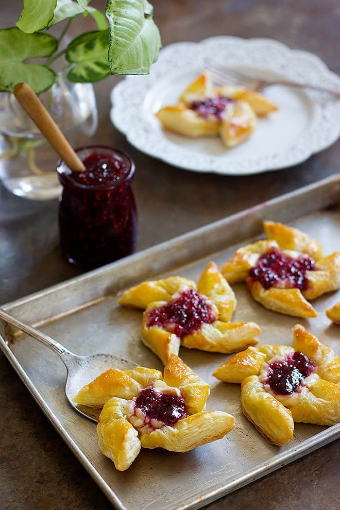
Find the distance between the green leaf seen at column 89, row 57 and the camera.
Looks like 73.6 cm.
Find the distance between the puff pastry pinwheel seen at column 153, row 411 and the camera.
Looks like 63.7 cm.
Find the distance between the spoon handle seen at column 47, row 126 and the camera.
Looks like 70.9 cm.
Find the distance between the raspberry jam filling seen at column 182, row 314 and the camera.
Looks like 71.3 cm.
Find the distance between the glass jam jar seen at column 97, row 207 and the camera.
Looks like 74.0 cm.
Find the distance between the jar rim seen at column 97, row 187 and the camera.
Looks like 72.6 cm.
